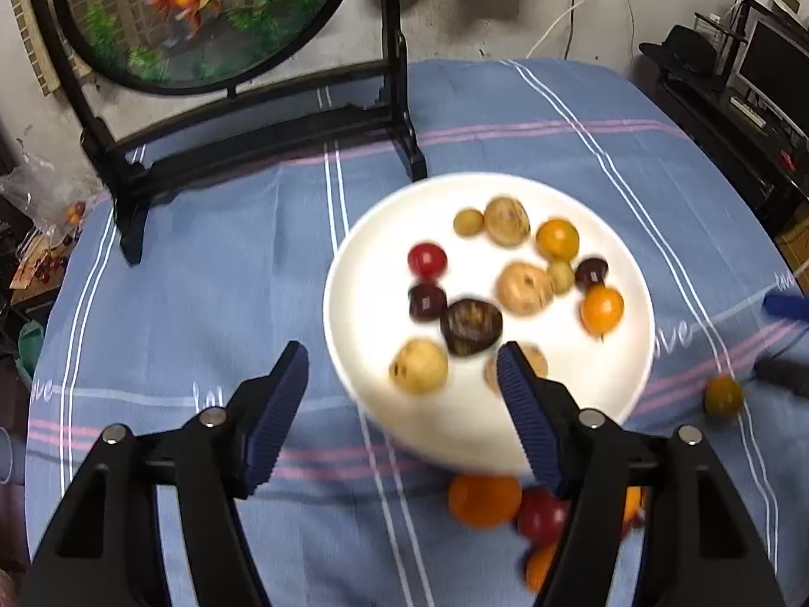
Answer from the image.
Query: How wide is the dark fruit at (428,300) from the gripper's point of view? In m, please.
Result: In reality, the dark fruit at (428,300) is 0.027m wide.
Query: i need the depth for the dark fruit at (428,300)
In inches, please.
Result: The dark fruit at (428,300) lies at roughly 10.1in from the camera.
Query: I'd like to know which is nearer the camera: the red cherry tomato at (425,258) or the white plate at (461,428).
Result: Between the white plate at (461,428) and the red cherry tomato at (425,258), the nearer to the camera turns out to be the white plate.
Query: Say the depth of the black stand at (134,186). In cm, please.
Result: The estimated depth of the black stand at (134,186) from the camera is 34.0cm.
